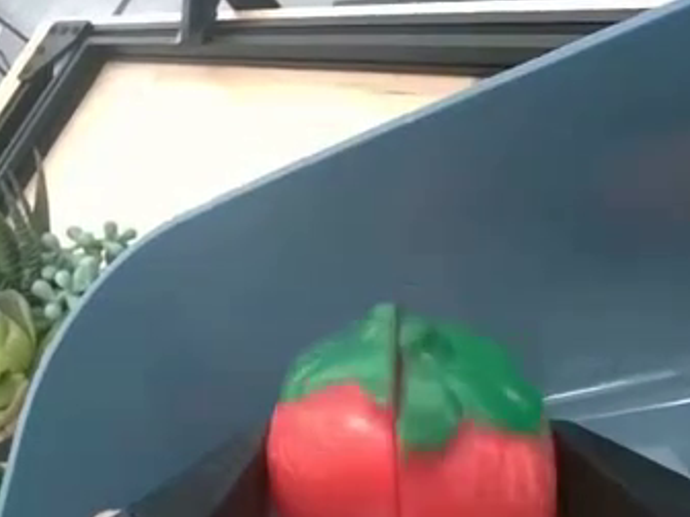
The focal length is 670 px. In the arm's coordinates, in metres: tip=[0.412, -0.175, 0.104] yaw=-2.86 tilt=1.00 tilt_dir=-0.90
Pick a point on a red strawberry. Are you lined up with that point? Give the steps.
Red strawberry: pixel (413, 474)
Spot straight below the gripper: (409, 445)
Gap right in the image ≈ 0.010 m
Gap up in the image ≈ -0.012 m
Image right, in the arm's axes = (cos(yaw), sin(yaw)) = (cos(-2.86), sin(-2.86)) = (-0.961, -0.278)
Image up, in the arm's axes = (-sin(yaw), cos(yaw)) = (0.278, -0.961)
Move = gap right × image right + gap up × image up = 0.010 × (-0.961, -0.278) + (-0.012) × (0.278, -0.961) = (-0.013, 0.009) m
Target = tip + move = (0.412, -0.175) + (-0.013, 0.009) = (0.399, -0.166) m
Distance to move = √((-0.013)² + 0.009²) = 0.016 m
Lined up (within 0.02 m)? 0.016 < 0.02, so yes
